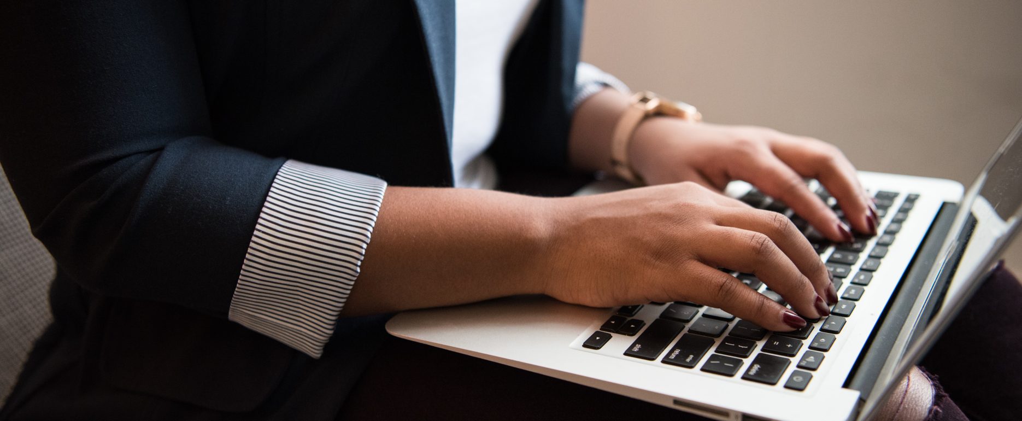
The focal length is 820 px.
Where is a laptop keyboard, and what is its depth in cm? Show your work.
Pixel: (748, 338)
Edges: (589, 348), (917, 197)
Size in the image = sqrt((917 - 589)^2 + (348 - 197)^2) = 361 px
True size ≈ 17.4 cm
Distance = focal length * true size / size in the image = 820 * 17.4 / 361 = 39.5 cm
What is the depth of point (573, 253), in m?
0.435
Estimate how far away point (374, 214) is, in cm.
42.8
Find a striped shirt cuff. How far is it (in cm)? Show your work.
Pixel: (306, 255)
Edges: (273, 336), (340, 171)
Size in the image = sqrt((340 - 273)^2 + (336 - 171)^2) = 178 px
True size ≈ 9.3 cm
Distance = focal length * true size / size in the image = 820 * 9.3 / 178 = 42.8 cm
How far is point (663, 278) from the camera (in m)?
0.409
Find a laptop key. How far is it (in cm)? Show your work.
Pixel: (654, 339)
Edges: (628, 356), (683, 323)
Size in the image = sqrt((683 - 628)^2 + (356 - 323)^2) = 64 px
True size ≈ 3.1 cm
Distance = focal length * true size / size in the image = 820 * 3.1 / 64 = 39.7 cm
